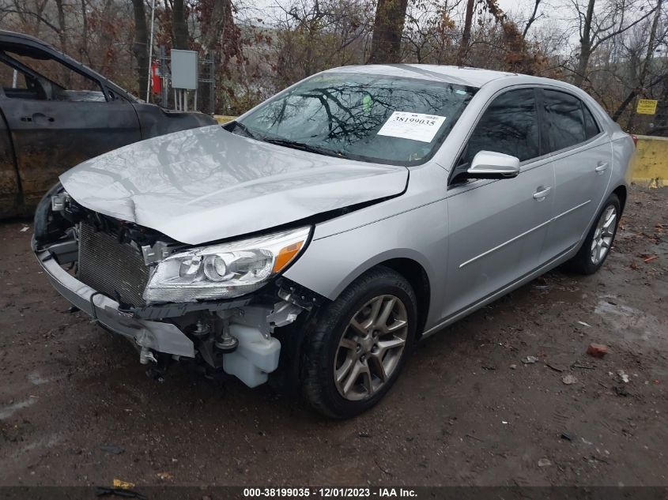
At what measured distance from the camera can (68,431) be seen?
261cm

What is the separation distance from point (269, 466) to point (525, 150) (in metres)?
2.53

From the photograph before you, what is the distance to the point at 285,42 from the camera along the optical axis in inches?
502

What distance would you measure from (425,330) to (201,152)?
5.39 feet

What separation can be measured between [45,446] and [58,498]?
353 mm

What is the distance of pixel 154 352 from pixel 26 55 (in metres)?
4.07

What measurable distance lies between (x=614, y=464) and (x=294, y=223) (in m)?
1.98

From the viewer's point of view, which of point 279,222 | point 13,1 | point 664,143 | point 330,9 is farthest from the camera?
point 13,1

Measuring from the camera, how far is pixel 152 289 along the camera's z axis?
88.7 inches

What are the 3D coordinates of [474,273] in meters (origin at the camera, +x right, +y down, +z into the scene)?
(0.84, 0.14, 3.29)

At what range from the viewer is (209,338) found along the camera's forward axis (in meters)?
2.34

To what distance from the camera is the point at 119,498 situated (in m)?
2.27

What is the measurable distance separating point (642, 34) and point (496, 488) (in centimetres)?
1711

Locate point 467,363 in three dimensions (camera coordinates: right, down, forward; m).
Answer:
(0.85, 0.72, 3.50)

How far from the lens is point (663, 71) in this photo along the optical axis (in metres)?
14.9

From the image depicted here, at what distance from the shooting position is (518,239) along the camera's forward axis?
3.57 meters

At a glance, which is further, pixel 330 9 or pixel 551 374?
pixel 330 9

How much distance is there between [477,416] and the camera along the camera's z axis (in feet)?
9.78

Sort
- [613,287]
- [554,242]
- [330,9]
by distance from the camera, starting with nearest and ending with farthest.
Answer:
1. [554,242]
2. [613,287]
3. [330,9]

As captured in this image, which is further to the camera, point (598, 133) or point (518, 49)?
point (518, 49)

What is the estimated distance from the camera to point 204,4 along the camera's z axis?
13.4 meters

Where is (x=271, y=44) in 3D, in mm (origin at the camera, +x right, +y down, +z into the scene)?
(-1517, -4992, 13375)

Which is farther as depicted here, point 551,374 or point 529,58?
point 529,58
